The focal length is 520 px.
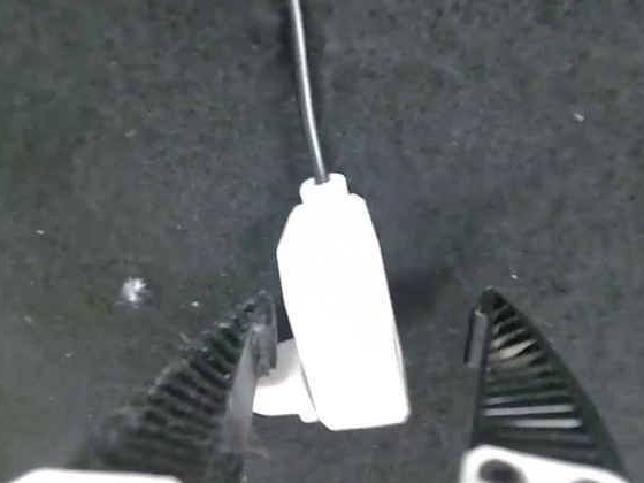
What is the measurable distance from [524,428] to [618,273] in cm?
6.7

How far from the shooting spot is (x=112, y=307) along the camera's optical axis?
14.2 centimetres

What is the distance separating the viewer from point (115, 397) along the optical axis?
0.157 metres

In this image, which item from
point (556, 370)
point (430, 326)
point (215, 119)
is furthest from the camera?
point (430, 326)

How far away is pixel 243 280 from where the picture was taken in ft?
0.451

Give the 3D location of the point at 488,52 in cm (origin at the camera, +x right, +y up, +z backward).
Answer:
(3.5, 4.0, -11.0)

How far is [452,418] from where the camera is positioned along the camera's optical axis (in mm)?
159

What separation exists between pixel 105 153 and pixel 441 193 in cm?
8.0

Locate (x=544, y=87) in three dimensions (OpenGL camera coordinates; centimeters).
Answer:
(4.8, 3.3, -11.4)

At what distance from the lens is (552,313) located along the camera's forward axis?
14.1 cm

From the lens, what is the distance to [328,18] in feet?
0.354

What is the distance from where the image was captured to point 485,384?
0.325 feet

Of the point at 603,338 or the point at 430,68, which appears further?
the point at 603,338

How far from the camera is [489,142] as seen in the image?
119 mm

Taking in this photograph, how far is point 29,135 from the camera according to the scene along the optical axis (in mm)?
121

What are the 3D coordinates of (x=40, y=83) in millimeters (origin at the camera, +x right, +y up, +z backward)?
(-62, 35, -115)

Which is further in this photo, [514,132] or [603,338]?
[603,338]

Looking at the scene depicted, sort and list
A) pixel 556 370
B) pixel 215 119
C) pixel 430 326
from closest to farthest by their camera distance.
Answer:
pixel 556 370
pixel 215 119
pixel 430 326

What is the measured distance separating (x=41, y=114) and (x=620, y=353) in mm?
161

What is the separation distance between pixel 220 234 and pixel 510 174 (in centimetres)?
7.1

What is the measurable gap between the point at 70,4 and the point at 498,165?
9.9 centimetres

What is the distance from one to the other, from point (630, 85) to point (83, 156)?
124 mm

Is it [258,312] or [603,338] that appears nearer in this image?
[258,312]
